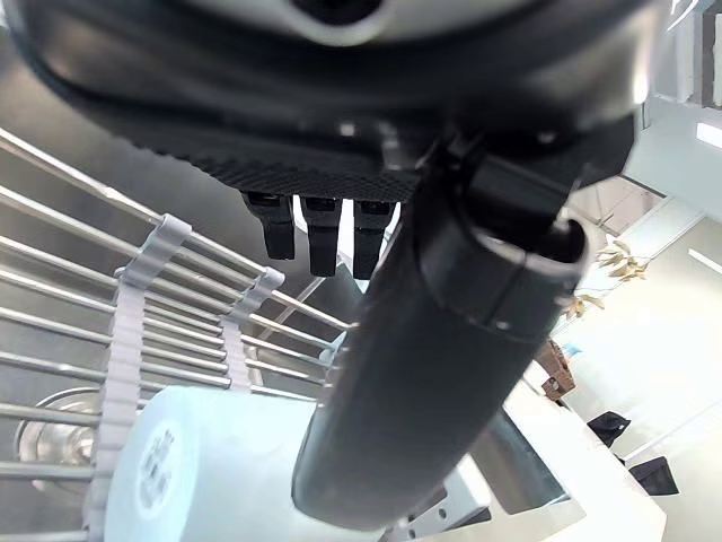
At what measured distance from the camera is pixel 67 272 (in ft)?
0.781

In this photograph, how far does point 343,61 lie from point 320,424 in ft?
0.233

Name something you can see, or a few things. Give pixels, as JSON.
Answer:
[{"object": "cup", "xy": [213, 474]}]

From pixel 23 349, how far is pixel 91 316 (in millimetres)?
43

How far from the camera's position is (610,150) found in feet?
0.174

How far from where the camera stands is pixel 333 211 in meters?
0.132

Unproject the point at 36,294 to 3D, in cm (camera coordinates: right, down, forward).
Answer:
(-21.6, 0.7, 21.5)

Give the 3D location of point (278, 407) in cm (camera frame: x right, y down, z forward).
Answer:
(-5.2, 6.5, 17.9)

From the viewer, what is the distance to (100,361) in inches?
9.06

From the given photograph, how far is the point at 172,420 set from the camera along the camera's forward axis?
0.152 m

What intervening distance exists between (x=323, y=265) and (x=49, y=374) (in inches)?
6.90

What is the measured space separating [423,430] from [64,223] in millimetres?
286

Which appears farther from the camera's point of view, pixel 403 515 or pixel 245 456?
pixel 245 456

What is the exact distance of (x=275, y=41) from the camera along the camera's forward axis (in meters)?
0.041

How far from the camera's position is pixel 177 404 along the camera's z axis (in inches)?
6.11

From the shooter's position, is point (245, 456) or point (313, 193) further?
point (245, 456)

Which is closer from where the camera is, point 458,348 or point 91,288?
point 458,348

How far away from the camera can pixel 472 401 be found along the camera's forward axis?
6.1cm
